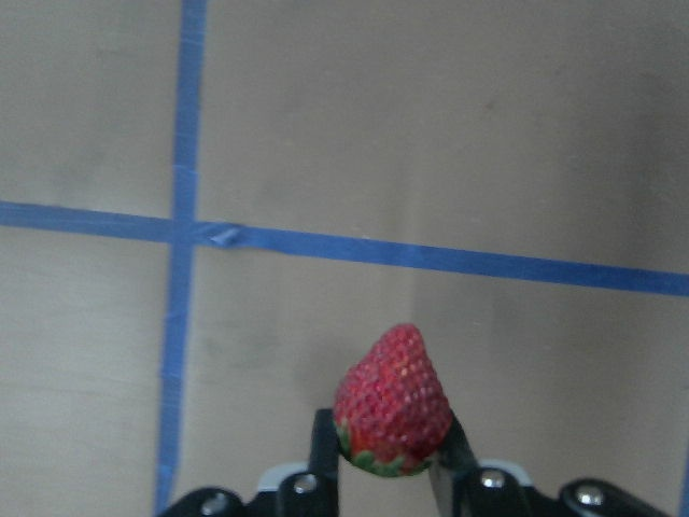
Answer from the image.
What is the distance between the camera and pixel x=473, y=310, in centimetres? 21.6 centimetres
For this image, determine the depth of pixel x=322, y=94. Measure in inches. 8.1 inches
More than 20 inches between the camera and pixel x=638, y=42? No
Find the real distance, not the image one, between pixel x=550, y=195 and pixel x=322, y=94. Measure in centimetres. 10.5 centimetres
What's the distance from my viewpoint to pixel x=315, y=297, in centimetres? 21.2 centimetres
